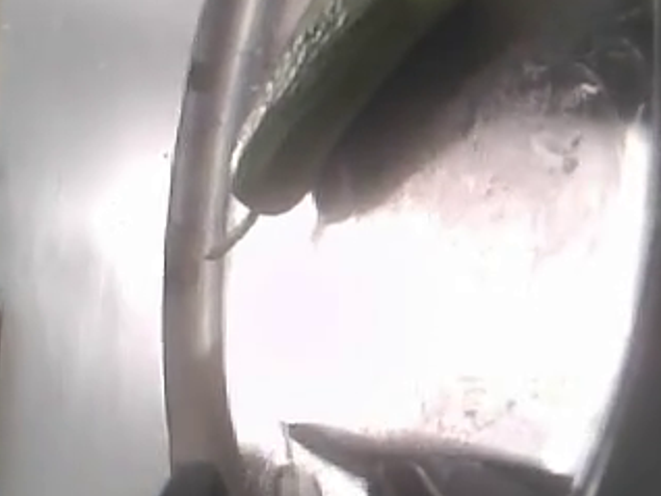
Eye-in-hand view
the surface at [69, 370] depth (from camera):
21.9in.
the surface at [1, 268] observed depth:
30.9in.
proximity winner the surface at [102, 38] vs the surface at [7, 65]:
The surface at [102, 38].
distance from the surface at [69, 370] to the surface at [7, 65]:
17.3in.
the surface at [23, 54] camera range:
32.8in.
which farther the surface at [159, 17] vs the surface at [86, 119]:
The surface at [86, 119].
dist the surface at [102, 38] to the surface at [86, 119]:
1.9in.
